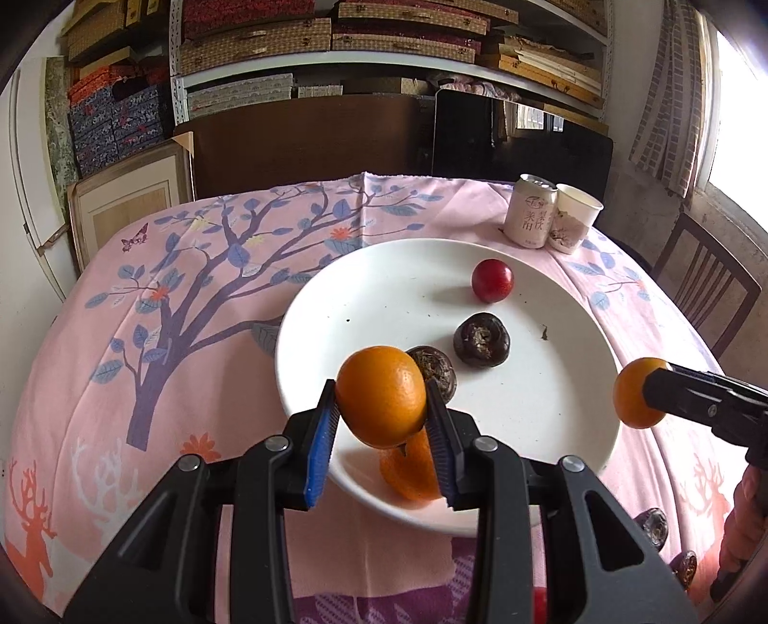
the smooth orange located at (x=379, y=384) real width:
32 millimetres
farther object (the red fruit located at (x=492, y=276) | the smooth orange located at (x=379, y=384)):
The red fruit
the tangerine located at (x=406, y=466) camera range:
119 millimetres
